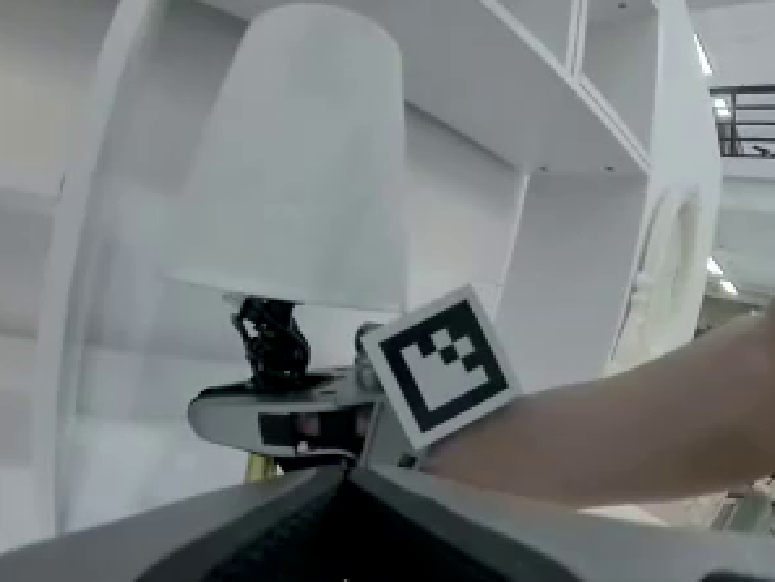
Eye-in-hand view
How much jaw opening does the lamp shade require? Around 4.5 inches.
